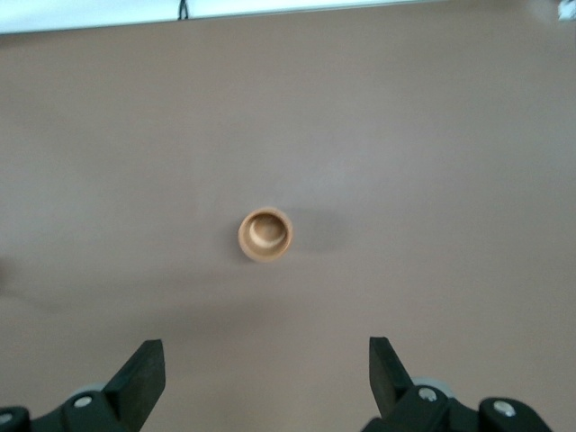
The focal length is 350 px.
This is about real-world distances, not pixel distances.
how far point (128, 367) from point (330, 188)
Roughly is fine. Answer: 558 millimeters
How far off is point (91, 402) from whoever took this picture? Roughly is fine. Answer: 103 millimeters
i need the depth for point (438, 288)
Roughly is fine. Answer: 668 millimeters
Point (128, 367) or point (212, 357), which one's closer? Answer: point (128, 367)
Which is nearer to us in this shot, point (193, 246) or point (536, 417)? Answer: point (536, 417)
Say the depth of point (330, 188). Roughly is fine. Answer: 654 millimeters
